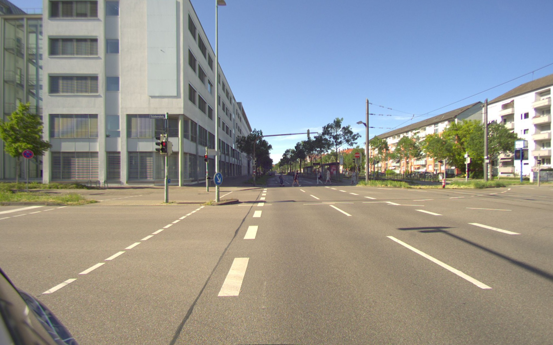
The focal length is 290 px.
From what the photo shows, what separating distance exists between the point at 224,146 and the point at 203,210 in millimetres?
43841

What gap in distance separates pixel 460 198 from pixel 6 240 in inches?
727

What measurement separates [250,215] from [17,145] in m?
23.1

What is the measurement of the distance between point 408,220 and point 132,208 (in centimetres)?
1058

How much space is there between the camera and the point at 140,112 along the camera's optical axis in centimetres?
2745

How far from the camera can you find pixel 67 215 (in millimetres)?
10331

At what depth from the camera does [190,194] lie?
70.5 feet

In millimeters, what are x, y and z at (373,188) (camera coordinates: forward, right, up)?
(25978, 9139, -1464)

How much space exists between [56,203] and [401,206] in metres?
14.9

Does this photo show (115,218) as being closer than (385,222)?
No

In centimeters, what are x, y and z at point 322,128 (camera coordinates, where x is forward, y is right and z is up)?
(4196, 730, 618)

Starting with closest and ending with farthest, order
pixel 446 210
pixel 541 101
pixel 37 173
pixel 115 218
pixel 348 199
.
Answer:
1. pixel 115 218
2. pixel 446 210
3. pixel 348 199
4. pixel 37 173
5. pixel 541 101

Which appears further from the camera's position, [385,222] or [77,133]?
[77,133]

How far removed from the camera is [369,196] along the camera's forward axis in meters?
17.2

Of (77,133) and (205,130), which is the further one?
(205,130)

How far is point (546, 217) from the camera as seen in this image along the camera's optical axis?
8.71m

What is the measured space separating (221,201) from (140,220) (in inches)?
212

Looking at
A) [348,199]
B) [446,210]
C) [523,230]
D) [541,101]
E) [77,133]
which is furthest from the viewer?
[541,101]

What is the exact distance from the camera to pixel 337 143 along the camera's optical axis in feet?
133

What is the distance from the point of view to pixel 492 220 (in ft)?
27.5

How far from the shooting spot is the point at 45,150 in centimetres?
2474

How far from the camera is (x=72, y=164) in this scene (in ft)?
90.5

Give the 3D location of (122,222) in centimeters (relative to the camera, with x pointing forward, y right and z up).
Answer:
(885, -461, -151)
